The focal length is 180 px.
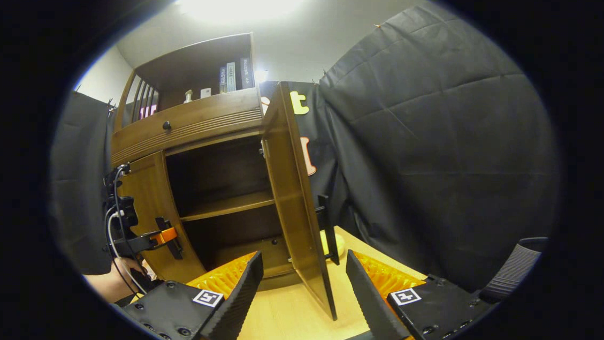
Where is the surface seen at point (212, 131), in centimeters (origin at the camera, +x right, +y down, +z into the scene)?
(-25.4, -12.9, 43.3)

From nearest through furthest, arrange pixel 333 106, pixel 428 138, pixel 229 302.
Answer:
pixel 229 302 → pixel 428 138 → pixel 333 106

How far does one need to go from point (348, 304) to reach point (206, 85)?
1249mm

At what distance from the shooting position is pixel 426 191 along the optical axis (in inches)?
27.69

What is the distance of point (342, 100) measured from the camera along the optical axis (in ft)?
3.883

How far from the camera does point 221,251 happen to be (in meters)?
0.705

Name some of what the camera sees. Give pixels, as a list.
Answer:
- light wooden table (282,317)

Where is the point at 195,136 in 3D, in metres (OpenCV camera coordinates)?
(-0.305, -0.113, 0.416)

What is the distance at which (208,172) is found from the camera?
763 mm

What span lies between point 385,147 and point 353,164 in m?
0.345

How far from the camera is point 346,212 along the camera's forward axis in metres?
1.325

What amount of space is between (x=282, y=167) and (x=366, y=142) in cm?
95.9

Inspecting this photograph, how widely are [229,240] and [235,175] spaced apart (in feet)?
1.308

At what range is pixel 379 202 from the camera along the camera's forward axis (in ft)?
3.561

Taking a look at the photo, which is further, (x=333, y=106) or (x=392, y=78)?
(x=333, y=106)

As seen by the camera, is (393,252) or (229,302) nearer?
(229,302)

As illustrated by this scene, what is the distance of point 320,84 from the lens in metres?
1.355

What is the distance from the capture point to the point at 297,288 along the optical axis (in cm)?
49.7
